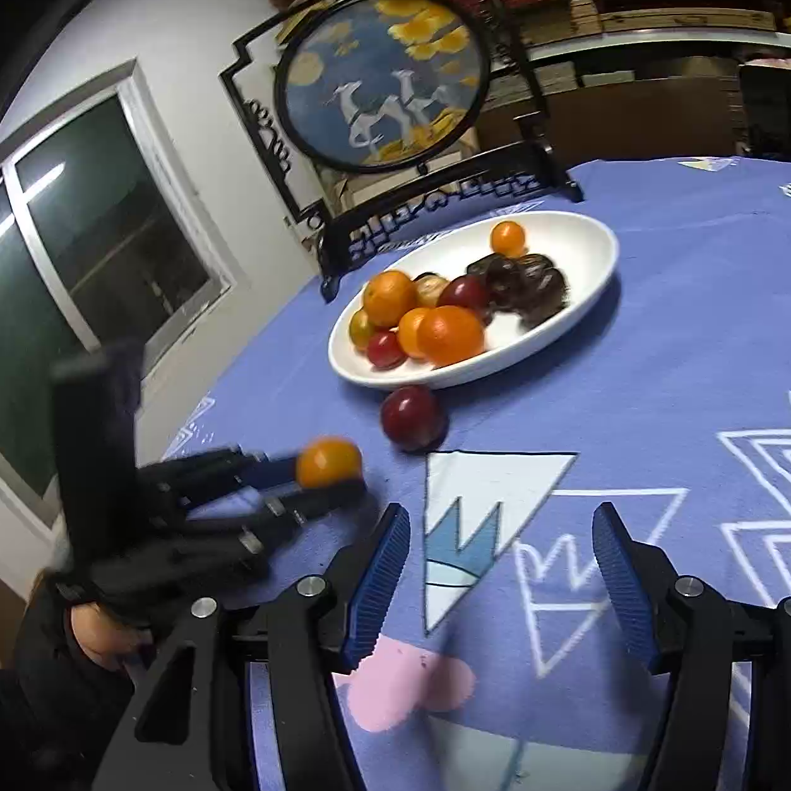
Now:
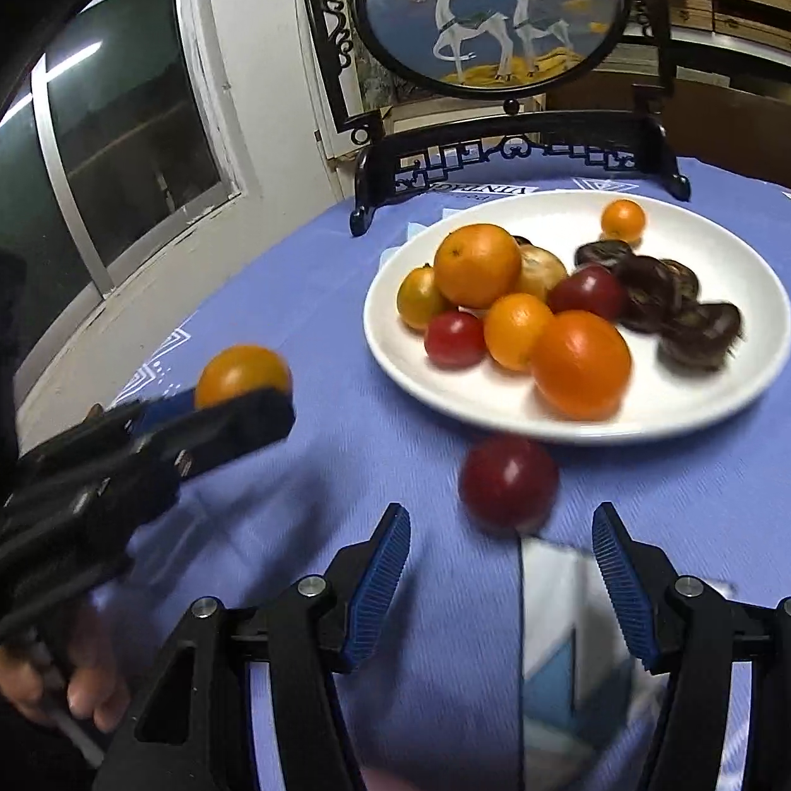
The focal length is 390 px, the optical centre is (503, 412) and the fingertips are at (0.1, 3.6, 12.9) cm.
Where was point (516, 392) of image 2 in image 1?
[426, 369]
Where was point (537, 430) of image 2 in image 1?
[421, 379]
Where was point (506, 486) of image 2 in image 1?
[400, 414]
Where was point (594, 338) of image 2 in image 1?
[450, 319]
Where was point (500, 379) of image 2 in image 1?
[417, 366]
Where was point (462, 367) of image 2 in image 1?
[394, 364]
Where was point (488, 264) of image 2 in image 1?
[391, 297]
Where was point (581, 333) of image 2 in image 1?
[441, 319]
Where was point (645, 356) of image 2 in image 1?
[514, 325]
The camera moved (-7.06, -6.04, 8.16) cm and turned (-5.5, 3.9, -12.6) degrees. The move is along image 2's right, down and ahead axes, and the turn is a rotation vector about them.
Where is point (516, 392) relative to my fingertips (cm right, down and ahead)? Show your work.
Same point in image 1: (426, 369)
Lens distortion: small
With the camera's turn undone = (426, 369) rotated by (5.5, -3.9, 12.6) degrees = (412, 311)
Disparity in x = 412 - 516 = -104 px
Pixels from centre = 412 - 503 = -91 px
Depth = (focal length * move right - pixels from centre * move ahead) / disparity = (390 * (-7.06) - (-91) * 8.16) / (-104) = (-2753.4 - (-742.56)) / (-104) = -2010.84 / (-104) = 19.3 cm
Right of the camera = (x - centre x) * depth / focal length = (516 - 503) * 19.3 / 390 = 0.6 cm
Down from the camera = (y - centre y) * depth / focal length = (392 - 412) * 19.3 / 390 = -1.0 cm
From the fingertips = (right, down, depth) - fingertips = (0.6, -1.0, 19.3) - (0.1, 3.6, 12.9) = (0.5, -4.6, 6.4) cm
Would closing now pinch that exact spot? no
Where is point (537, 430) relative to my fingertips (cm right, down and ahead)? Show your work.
Same point in image 1: (421, 379)
Lens distortion: small
With the camera's turn undone = (421, 379) rotated by (5.5, -3.9, 12.6) degrees = (405, 320)
Disparity in x = 405 - 537 = -132 px
Pixels from centre = 405 - 503 = -98 px
Depth = (focal length * move right - pixels from centre * move ahead) / disparity = (390 * (-7.06) - (-98) * 8.16) / (-132) = (-2753.4 - (-799.68)) / (-132) = -1953.72 / (-132) = 14.8 cm
Right of the camera = (x - centre x) * depth / focal length = (537 - 503) * 14.8 / 390 = 1.3 cm
Down from the camera = (y - centre y) * depth / focal length = (430 - 412) * 14.8 / 390 = 0.7 cm
From the fingertips = (right, down, depth) - fingertips = (1.3, 0.7, 14.8) - (0.1, 3.6, 12.9) = (1.2, -2.9, 1.9) cm
Would closing now pinch that exact spot? no
